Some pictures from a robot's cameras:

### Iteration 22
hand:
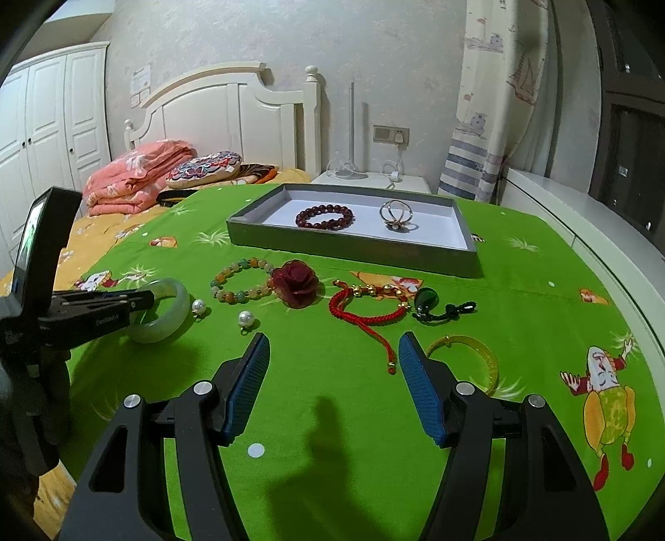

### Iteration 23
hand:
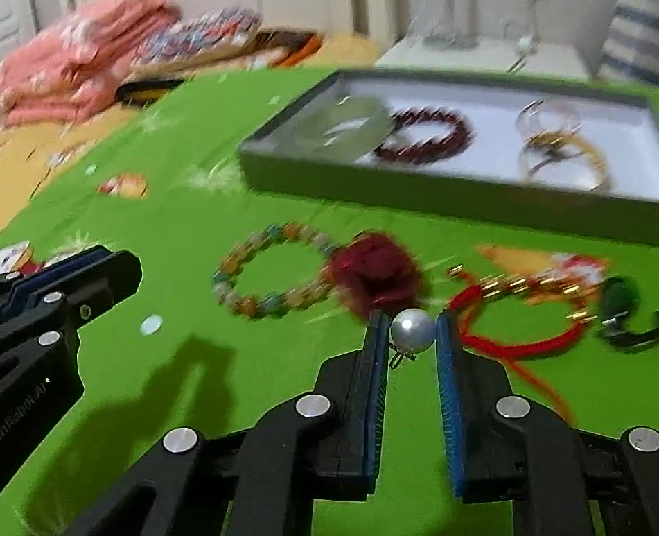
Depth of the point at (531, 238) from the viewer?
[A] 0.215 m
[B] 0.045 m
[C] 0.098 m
A
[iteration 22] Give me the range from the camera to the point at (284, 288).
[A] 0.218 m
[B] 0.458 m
A
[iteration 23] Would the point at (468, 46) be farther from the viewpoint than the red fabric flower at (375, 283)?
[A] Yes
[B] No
A
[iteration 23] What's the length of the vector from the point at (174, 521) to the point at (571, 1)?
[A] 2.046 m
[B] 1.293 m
B
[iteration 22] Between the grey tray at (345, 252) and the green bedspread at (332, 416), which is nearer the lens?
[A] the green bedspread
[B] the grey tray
A
